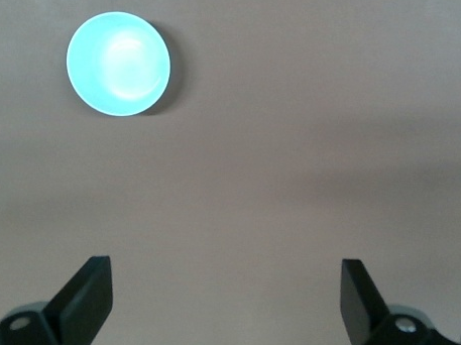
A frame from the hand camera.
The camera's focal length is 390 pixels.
For my lab report, what is the width of the light blue bowl near (117, 53)?
Answer:
Around 12.1 cm, I'd say.
how far away is the light blue bowl near (117, 53) from the camera in this shot
Answer:
About 48.9 cm.
